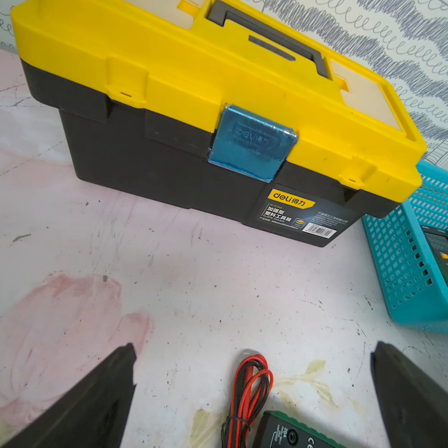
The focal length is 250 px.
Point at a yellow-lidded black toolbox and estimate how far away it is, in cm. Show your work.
Pixel: (211, 96)
Edge pixels: (18, 50), (417, 162)
Size in the image = sqrt((417 - 18)^2 + (162 - 50)^2) = 414 px
Actual size: about 33.1 cm
Distance = focal length * actual size / size in the image = 250 * 33.1 / 414 = 20.0 cm
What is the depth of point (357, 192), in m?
0.254
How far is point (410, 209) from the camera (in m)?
0.312
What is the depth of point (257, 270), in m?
0.309
